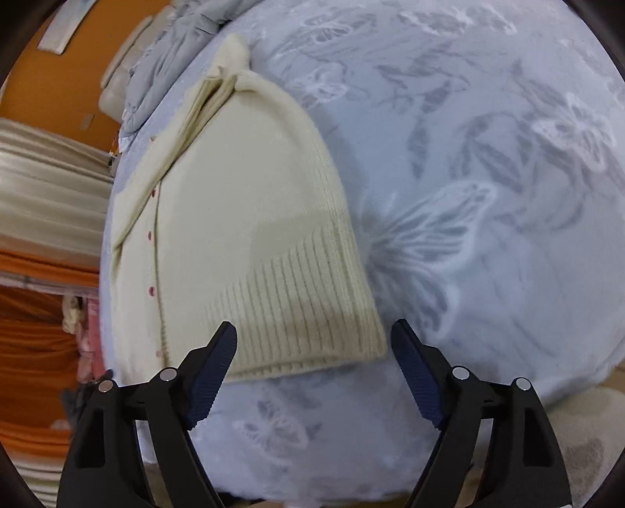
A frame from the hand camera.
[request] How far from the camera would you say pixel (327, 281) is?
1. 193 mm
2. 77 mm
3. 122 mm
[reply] 3. 122 mm
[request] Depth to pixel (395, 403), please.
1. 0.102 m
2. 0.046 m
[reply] 1. 0.102 m
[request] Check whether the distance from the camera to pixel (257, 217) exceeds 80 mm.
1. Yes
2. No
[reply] 1. Yes
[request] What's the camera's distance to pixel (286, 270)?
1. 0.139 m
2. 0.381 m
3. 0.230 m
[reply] 1. 0.139 m
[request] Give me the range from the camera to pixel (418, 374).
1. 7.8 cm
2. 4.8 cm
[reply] 1. 7.8 cm
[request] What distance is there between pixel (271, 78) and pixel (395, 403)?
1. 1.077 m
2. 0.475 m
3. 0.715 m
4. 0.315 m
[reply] 4. 0.315 m
